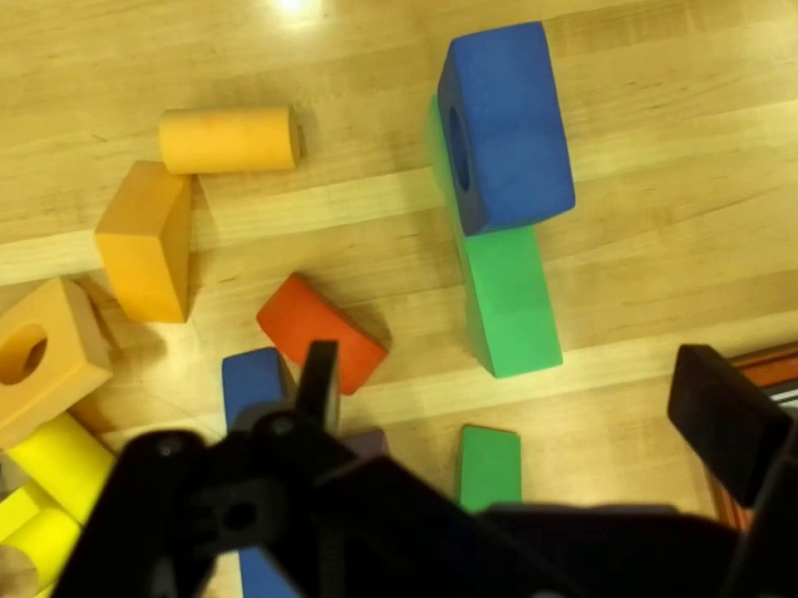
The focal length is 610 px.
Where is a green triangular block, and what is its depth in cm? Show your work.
Location: (488, 468)
Endpoints: (457, 468), (520, 468)
Size in the image = 520 - 457 = 63 px
Real size: about 3.8 cm
Distance = focal length * real size / size in the image = 610 * 3.8 / 63 = 36.8 cm
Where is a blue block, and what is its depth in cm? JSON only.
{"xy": [516, 132], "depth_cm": 23.6}
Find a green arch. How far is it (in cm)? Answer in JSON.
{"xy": [512, 299], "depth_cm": 31.3}
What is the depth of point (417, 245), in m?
0.388
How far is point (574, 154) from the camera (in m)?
0.387
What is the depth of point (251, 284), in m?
0.390
